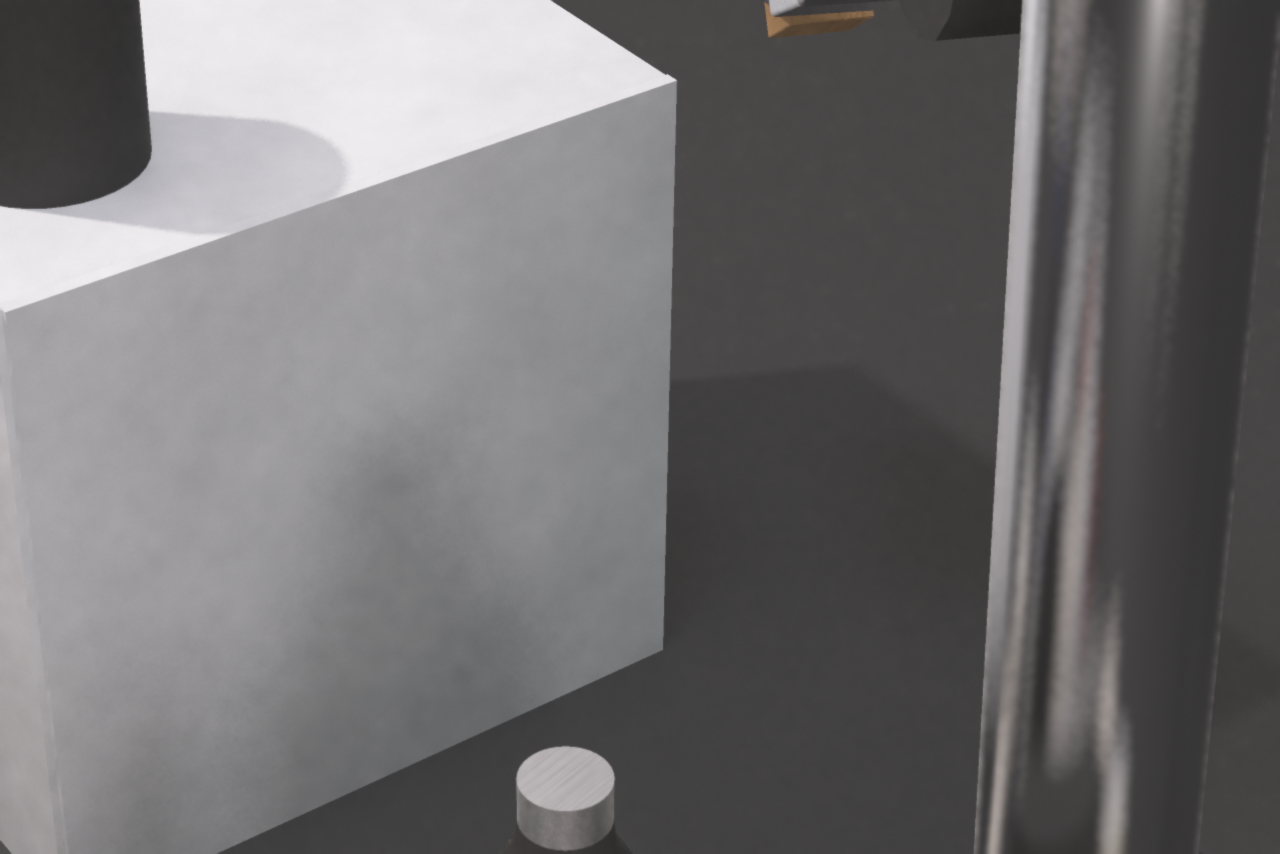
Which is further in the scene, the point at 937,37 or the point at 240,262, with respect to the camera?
the point at 240,262

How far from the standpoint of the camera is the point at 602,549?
1457 mm

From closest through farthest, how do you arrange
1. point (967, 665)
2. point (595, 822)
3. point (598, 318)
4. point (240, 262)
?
point (595, 822) → point (240, 262) → point (598, 318) → point (967, 665)

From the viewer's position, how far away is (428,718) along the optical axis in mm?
1439

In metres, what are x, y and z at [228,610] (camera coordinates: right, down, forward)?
(-0.173, 0.077, 1.329)

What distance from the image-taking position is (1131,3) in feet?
3.010

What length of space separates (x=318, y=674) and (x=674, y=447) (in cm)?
33.3

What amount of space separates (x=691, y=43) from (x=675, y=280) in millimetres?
288

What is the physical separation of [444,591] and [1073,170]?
526 mm

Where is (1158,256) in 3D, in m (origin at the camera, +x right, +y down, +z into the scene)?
(0.157, -0.051, 0.955)

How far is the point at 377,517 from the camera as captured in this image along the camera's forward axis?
135.7 centimetres

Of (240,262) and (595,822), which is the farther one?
(240,262)

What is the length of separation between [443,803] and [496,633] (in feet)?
0.264

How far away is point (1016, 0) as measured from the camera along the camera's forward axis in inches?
44.52

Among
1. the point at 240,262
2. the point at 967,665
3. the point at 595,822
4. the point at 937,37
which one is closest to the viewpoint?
the point at 595,822

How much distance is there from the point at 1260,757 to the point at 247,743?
46.5 centimetres

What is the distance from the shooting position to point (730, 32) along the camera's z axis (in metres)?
2.043

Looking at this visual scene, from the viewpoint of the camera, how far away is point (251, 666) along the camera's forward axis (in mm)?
1353

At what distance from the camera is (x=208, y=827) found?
1384mm

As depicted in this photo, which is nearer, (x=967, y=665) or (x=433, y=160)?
(x=433, y=160)

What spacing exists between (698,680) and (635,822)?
0.345ft

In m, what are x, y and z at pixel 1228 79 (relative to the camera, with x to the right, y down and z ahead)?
(0.173, -0.102, 0.932)

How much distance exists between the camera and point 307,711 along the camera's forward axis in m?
1.388
